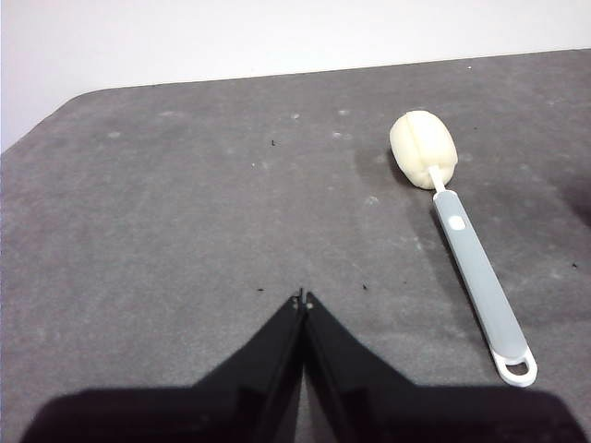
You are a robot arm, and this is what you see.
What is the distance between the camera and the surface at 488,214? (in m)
0.346 metres
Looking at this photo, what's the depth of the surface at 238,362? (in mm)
88 millimetres
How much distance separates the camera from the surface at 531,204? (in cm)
35.3 centimetres
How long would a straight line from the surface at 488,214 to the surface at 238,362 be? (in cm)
30.9 centimetres
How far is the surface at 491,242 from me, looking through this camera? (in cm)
31.6 centimetres
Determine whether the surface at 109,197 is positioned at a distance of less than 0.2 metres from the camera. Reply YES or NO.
NO
